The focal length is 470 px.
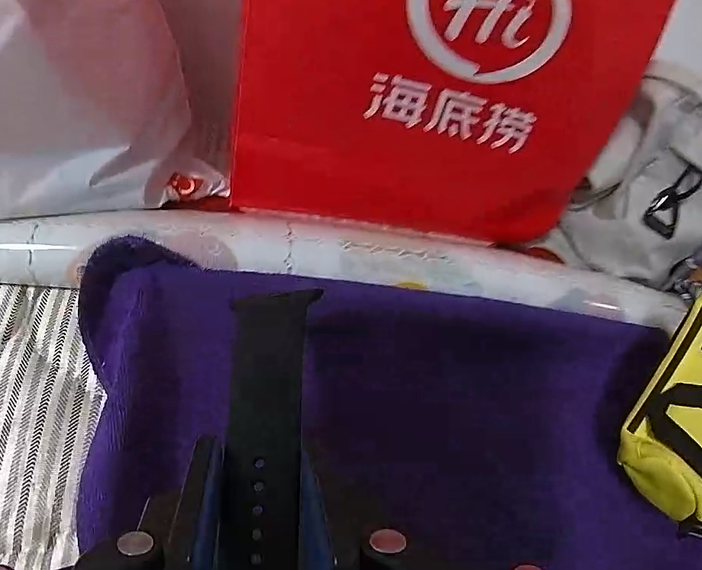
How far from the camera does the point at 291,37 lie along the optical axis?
200 millimetres

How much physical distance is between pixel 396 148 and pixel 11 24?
0.197 m

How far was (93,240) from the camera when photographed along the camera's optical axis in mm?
196

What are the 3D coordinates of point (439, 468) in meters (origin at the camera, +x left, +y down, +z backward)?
(-0.044, 0.084, -0.204)

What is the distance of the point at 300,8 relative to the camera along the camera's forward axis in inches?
7.41

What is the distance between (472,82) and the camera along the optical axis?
0.222 metres

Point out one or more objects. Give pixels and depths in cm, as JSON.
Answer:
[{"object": "purple sweater", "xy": [457, 415], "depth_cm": 22.3}, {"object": "black watch strap", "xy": [266, 384], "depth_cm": 12.6}, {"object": "red paper bag", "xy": [449, 11], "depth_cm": 19.2}]

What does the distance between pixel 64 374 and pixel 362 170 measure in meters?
0.190

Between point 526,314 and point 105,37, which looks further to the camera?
point 526,314

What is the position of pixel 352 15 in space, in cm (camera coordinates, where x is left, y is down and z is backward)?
(-0.7, -12.5, -19.2)

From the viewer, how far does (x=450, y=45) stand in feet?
0.677

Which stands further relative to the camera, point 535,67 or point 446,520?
point 535,67

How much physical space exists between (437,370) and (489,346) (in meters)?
0.032

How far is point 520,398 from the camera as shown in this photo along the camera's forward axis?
23.9 cm

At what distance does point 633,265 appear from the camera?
1.079 feet

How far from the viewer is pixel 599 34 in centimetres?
20.0

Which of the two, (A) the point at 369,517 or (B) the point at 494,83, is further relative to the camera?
(B) the point at 494,83

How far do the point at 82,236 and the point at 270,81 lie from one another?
0.120 meters
